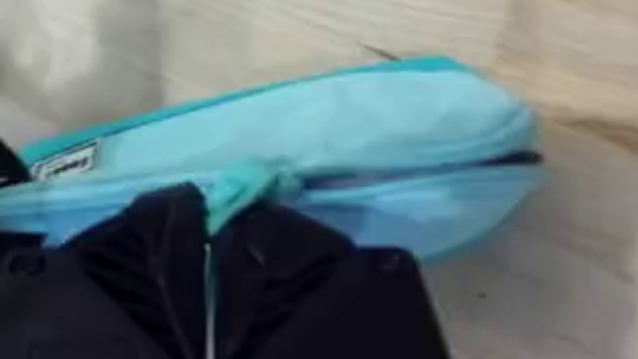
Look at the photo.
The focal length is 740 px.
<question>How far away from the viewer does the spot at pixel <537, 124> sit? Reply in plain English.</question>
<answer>The depth of the spot at pixel <537, 124> is 316 mm.</answer>
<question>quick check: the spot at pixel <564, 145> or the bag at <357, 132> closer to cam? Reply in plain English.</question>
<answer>Checking the spot at pixel <564, 145> against the bag at <357, 132>, the one with less depth is the bag at <357, 132>.</answer>
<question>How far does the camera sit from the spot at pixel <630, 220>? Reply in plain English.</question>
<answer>From where the picture was taken, the spot at pixel <630, 220> is about 311 mm away.</answer>
